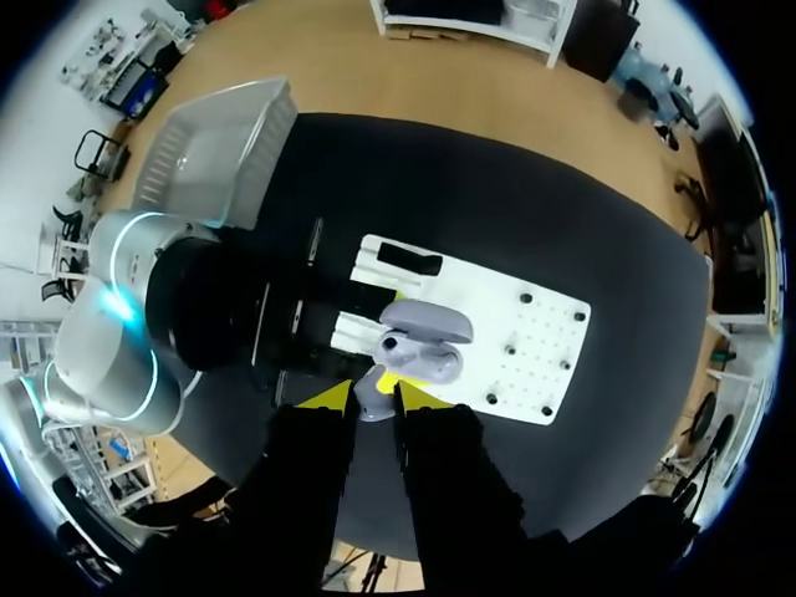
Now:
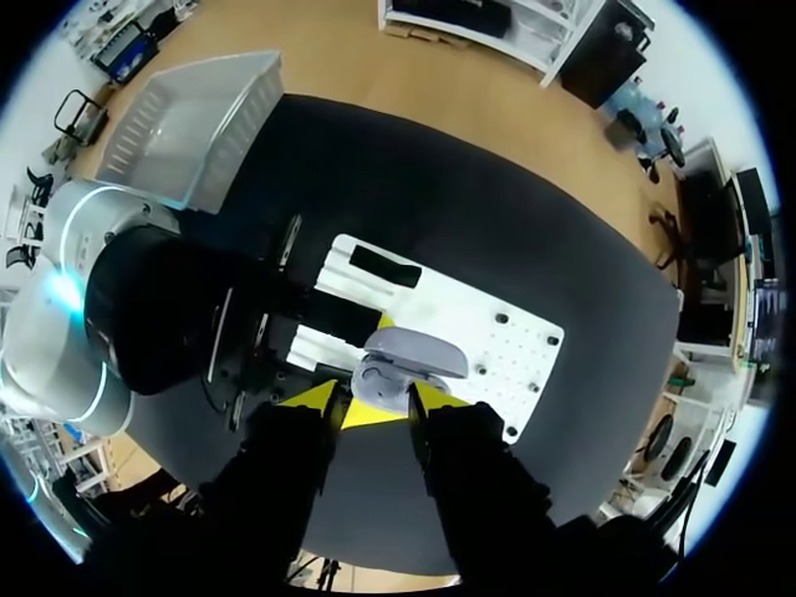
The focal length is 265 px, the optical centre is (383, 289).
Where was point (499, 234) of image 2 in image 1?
[515, 218]
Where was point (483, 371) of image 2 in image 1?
[512, 351]
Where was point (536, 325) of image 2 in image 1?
[561, 302]
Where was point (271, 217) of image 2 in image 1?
[303, 226]
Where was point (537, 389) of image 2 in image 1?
[569, 367]
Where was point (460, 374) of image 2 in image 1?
[467, 338]
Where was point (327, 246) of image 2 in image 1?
[356, 247]
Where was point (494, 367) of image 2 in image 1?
[523, 347]
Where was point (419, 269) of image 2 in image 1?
[440, 258]
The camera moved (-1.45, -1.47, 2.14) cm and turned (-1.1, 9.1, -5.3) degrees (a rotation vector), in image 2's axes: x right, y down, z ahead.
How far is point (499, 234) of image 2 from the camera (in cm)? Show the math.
In image 1: (515, 218)
Lens distortion: too large to triangulate
Depth: about 28.3 cm
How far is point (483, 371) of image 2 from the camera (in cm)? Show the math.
In image 1: (512, 351)
Lens distortion: too large to triangulate
Depth: about 26.1 cm
